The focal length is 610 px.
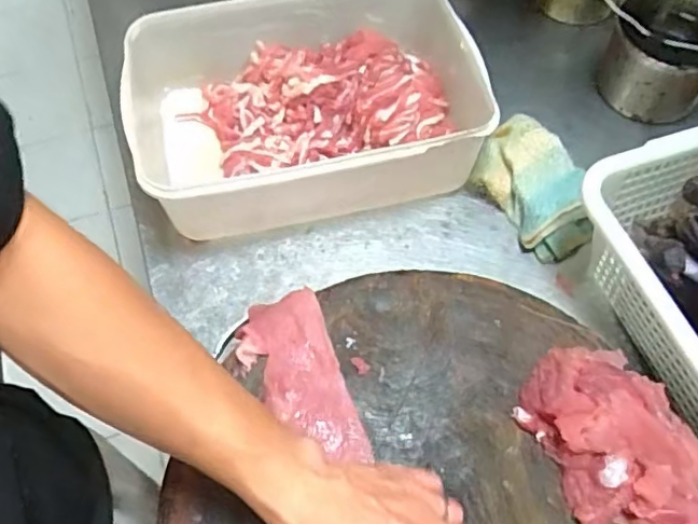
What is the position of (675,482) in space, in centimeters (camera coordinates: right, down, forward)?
(24.7, 16.6, 45.8)

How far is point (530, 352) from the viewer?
21.48 inches

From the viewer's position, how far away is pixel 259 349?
1.745 feet

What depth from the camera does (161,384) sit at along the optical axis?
0.36 meters

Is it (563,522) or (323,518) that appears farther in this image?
(563,522)

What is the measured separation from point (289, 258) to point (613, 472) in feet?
1.28

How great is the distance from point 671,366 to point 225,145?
546 mm

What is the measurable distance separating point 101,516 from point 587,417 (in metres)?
0.37

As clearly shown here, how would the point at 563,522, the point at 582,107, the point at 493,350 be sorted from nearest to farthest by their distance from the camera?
the point at 563,522 → the point at 493,350 → the point at 582,107

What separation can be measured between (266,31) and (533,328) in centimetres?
47.8

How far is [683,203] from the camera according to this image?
0.68 m

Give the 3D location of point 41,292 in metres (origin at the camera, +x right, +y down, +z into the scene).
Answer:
(-0.166, 0.017, 0.334)

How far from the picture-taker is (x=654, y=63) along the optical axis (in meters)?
0.74

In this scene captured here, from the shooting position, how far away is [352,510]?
0.38 m

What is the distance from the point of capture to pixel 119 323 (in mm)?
359

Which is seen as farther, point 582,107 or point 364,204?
point 582,107

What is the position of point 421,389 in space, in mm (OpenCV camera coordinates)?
(62, 109, 522)

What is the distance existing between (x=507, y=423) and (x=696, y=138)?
0.35 metres

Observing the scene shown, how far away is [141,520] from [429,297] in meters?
0.33

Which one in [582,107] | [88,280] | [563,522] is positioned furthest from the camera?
[582,107]

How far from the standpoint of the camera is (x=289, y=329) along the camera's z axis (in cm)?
54.0

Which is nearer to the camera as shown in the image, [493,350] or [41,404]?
[41,404]

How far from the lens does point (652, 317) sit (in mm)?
575
